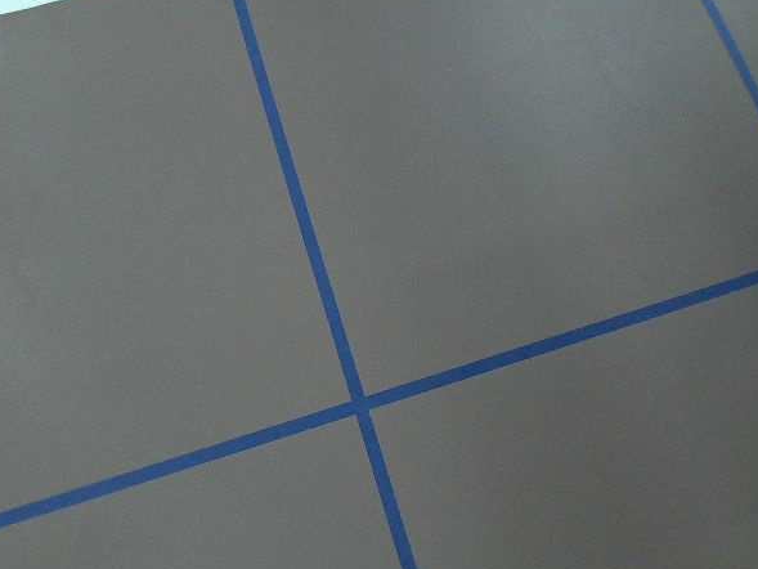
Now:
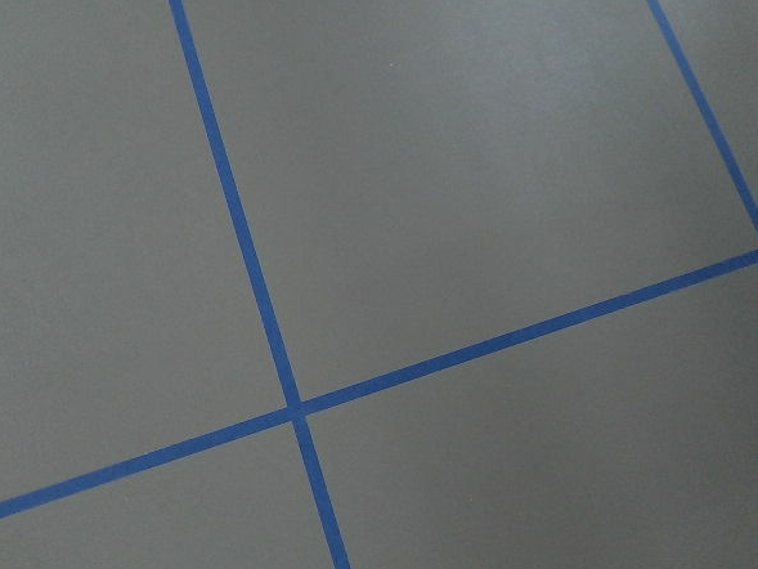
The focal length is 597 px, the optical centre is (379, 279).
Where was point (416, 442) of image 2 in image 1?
[476, 437]
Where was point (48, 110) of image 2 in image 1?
[122, 113]
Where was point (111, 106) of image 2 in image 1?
[181, 109]
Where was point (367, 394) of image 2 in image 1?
[428, 390]
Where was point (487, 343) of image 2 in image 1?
[546, 341]
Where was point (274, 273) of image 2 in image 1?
[338, 271]
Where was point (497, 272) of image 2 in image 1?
[555, 271]
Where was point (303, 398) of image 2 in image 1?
[366, 393]
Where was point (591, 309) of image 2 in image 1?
[649, 309]
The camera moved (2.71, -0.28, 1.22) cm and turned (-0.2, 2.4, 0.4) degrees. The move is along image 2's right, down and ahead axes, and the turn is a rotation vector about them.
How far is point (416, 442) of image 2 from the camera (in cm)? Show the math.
Match in image 1: (476, 437)
Lens distortion: small
Corrected for the turn = (476, 437) rotated by (0.2, -2.4, -0.4) degrees = (451, 433)
Disparity in x = 451 − 416 = 35 px
Pixels from centre = 451 − 379 = 72 px
Depth = (focal length × move right − pixels from centre × move ahead) ÷ disparity = (597 × 2.71 − 72 × 1.22) ÷ 35 = (1617.87 − 87.84) ÷ 35 = 1530.03 ÷ 35 = 43.7 cm
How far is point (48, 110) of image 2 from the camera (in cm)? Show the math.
Match in image 1: (122, 113)
Lens distortion: small
Corrected for the turn = (122, 113) rotated by (0.2, -2.4, -0.4) degrees = (90, 109)
Disparity in x = 90 − 48 = 42 px
Pixels from centre = 90 − 379 = -289 px
Depth = (focal length × move right − pixels from centre × move ahead) ÷ disparity = (597 × 2.71 − (-289) × 1.22) ÷ 42 = (1617.87 − (-352.58)) ÷ 42 = 1970.45 ÷ 42 = 46.9 cm
